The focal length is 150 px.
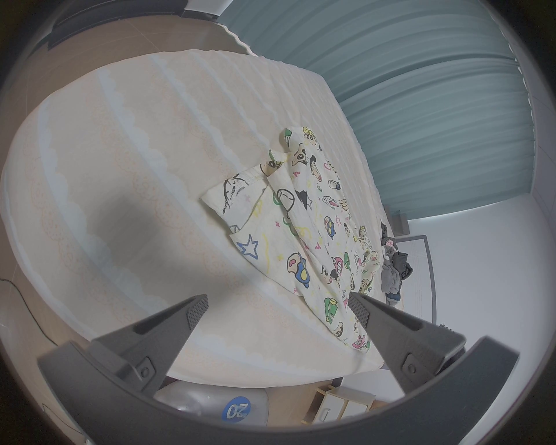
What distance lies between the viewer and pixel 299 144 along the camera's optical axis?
22.5cm

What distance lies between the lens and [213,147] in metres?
0.148

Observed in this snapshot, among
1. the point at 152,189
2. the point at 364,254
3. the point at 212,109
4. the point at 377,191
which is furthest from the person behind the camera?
the point at 377,191

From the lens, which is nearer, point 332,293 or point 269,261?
point 269,261

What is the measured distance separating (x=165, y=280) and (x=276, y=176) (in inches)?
5.62

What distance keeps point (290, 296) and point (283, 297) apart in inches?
0.55

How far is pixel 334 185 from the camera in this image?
0.355m

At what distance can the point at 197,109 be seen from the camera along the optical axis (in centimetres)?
13.8

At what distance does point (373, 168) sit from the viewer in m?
1.429

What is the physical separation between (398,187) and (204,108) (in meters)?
2.014

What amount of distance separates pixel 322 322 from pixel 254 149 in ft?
0.958

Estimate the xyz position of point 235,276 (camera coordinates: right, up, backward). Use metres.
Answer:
(-0.041, -0.052, -0.137)

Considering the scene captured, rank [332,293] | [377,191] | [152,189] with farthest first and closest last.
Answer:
[377,191] → [332,293] → [152,189]

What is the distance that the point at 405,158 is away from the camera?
117.2 cm

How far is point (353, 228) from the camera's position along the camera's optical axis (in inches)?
15.59

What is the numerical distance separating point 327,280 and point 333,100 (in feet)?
3.499

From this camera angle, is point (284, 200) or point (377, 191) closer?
point (284, 200)

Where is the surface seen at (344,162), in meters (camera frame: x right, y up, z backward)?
(0.260, 0.232, -0.526)

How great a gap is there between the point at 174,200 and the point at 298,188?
0.152m

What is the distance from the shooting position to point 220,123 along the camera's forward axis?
0.523 ft

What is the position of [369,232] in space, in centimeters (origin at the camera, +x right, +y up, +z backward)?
(43.9, -4.8, -64.3)

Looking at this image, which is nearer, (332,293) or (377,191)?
(332,293)

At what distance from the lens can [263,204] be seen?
156mm
